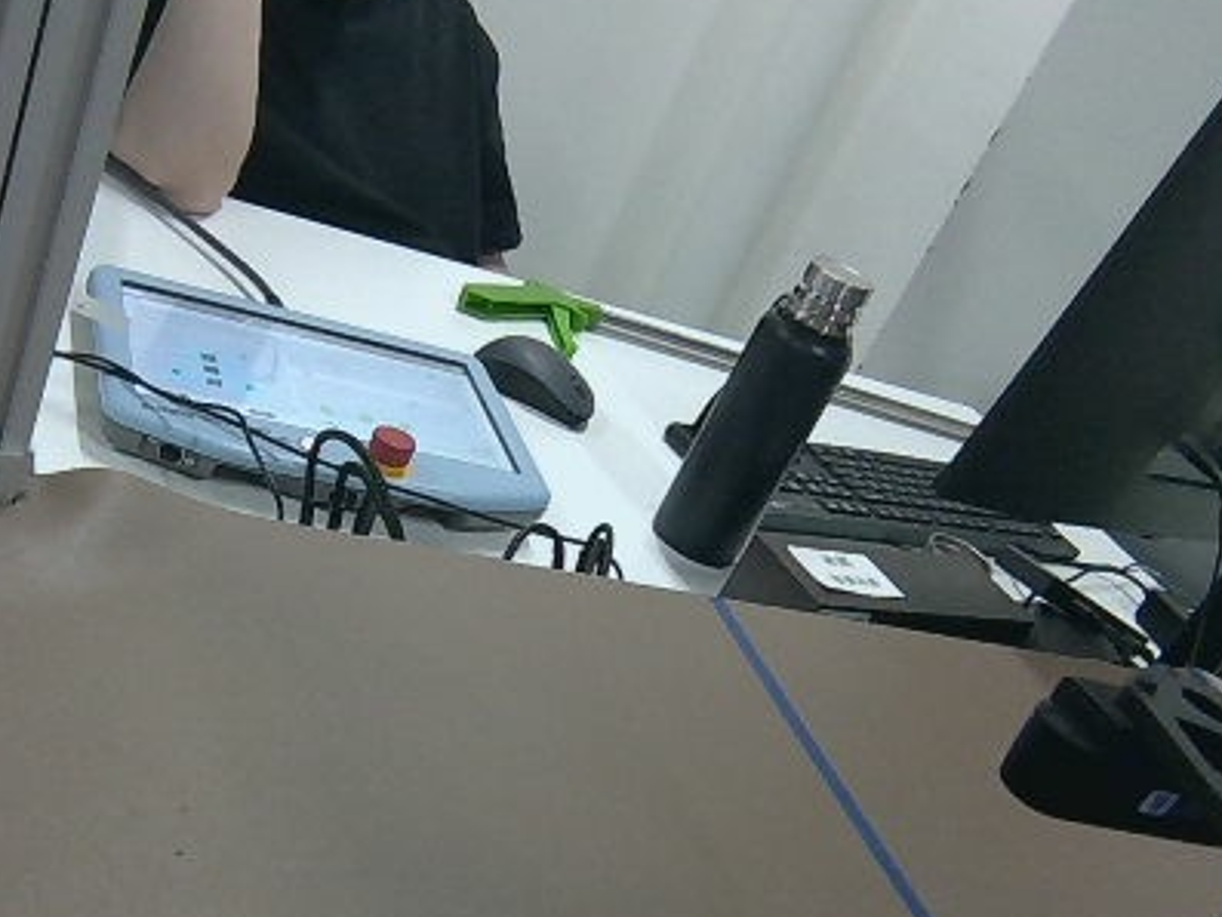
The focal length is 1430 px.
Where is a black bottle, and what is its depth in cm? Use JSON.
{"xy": [795, 358], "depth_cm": 97.8}
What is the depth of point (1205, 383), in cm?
99.1
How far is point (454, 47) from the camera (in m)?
1.497
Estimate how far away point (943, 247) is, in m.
2.272
